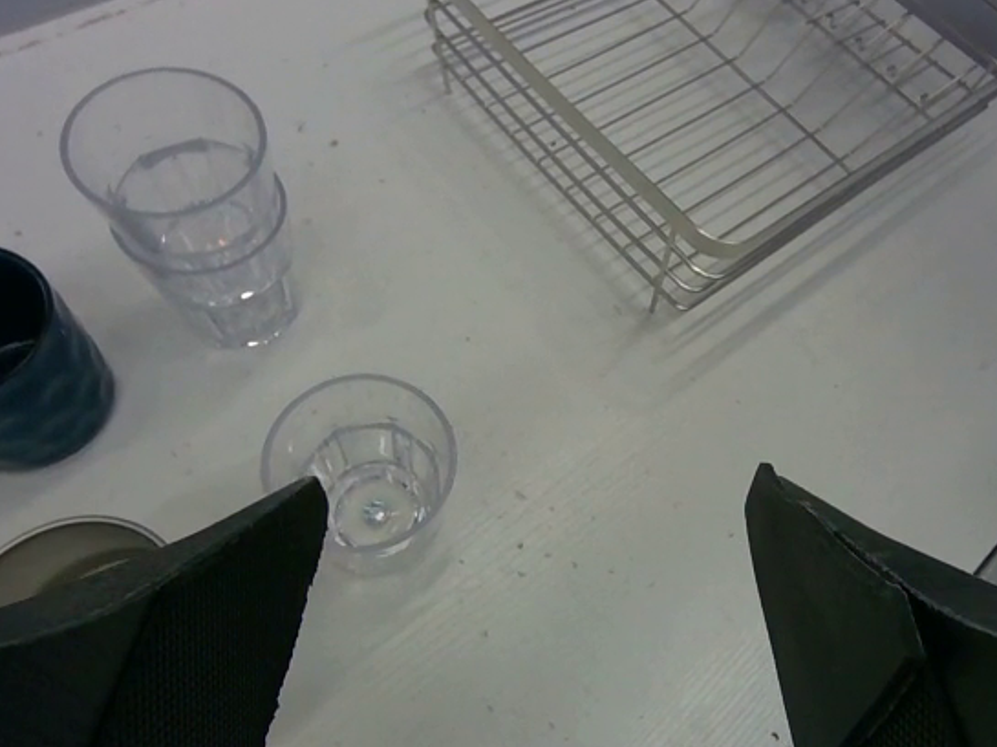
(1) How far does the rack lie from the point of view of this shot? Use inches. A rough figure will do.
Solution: 22 inches
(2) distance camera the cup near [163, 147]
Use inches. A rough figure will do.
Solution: 14 inches
